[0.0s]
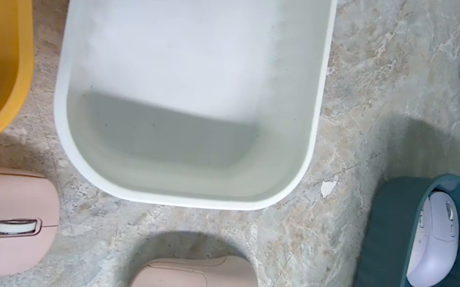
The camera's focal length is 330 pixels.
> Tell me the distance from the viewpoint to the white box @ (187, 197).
0.207 meters, roughly.
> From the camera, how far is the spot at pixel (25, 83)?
The spot at pixel (25, 83) sits about 0.171 meters away.
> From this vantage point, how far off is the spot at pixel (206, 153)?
Roughly 0.276 meters from the viewpoint.
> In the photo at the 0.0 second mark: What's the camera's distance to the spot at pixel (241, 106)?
Roughly 0.285 meters from the viewpoint.
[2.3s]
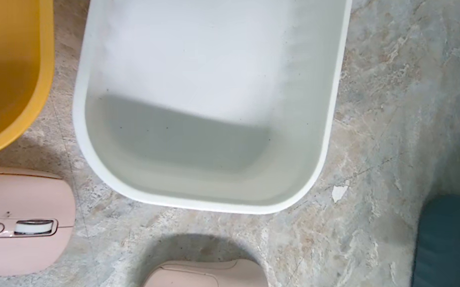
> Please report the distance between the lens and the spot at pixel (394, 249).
I'd estimate 0.354 meters.
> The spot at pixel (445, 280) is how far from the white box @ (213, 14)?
About 0.334 meters.
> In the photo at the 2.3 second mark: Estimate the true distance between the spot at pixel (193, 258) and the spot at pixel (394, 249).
Close to 0.227 meters.
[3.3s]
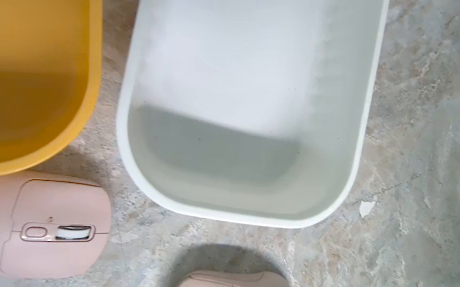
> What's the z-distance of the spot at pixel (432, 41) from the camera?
0.330 meters.
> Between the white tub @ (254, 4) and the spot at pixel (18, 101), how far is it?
That's roughly 0.175 meters.
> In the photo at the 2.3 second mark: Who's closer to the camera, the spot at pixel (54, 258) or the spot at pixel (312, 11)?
Closer: the spot at pixel (54, 258)
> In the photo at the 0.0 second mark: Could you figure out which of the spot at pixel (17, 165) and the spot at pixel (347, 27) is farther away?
The spot at pixel (347, 27) is more distant.
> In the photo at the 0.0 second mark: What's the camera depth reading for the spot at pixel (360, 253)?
Somewhere near 0.347 meters.
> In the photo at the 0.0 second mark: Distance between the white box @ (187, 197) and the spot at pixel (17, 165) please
approx 0.111 meters
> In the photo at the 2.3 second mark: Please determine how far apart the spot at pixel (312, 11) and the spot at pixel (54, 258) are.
Roughly 0.247 meters.
